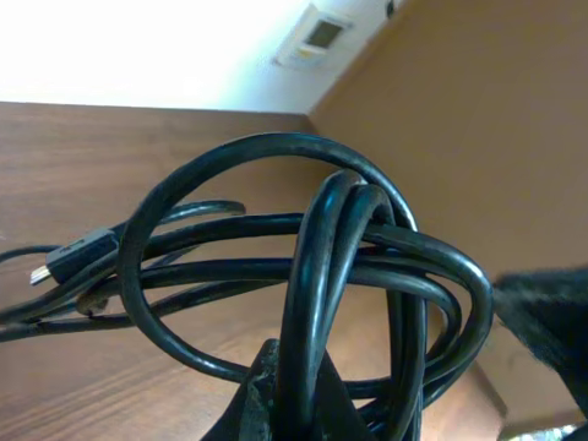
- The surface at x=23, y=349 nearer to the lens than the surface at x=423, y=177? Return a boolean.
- true
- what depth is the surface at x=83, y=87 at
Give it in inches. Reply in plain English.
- Estimated at 22.7 inches.
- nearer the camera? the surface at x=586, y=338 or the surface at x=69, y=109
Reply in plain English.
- The surface at x=586, y=338, by the look of it.
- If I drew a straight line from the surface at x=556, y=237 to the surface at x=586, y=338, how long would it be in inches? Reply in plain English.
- 24.1 inches or so.
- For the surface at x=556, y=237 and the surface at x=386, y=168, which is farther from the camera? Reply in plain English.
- The surface at x=386, y=168.
